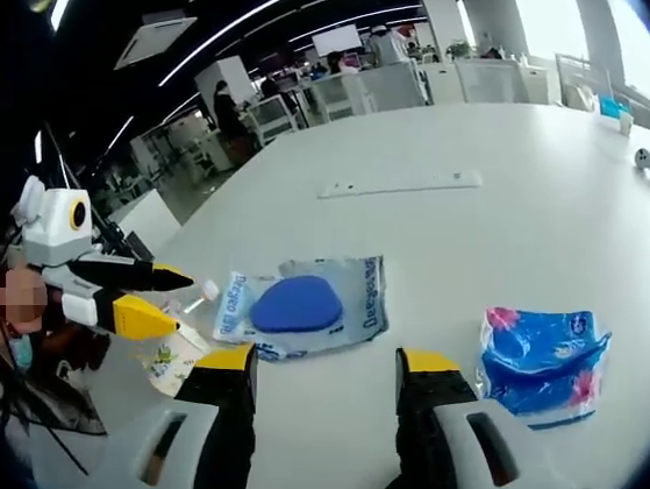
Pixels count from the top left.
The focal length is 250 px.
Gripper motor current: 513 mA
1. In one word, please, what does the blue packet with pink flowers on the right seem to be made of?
Plastic
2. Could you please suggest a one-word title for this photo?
Workspace
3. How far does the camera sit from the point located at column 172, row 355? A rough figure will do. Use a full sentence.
From the lens, the point located at column 172, row 355 is about 21 centimeters away.
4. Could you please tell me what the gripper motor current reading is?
The gripper motor current is 513 mA.
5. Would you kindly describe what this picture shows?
A robot's grippers with yellow tips are over a white table holding two soft packets and a flat white strip, with people and desks in an office behind.
